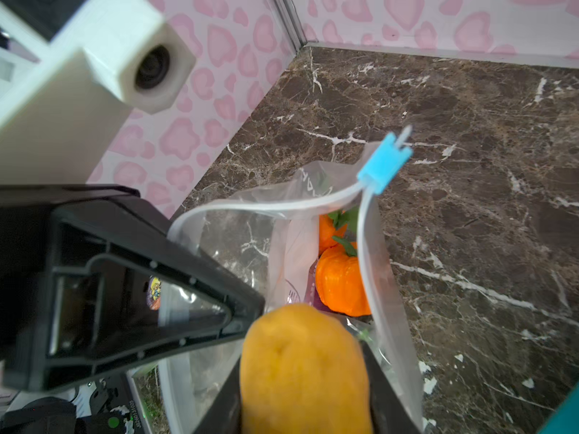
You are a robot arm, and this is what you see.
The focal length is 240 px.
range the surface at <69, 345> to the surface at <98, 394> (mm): 467
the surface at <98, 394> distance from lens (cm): 42.4
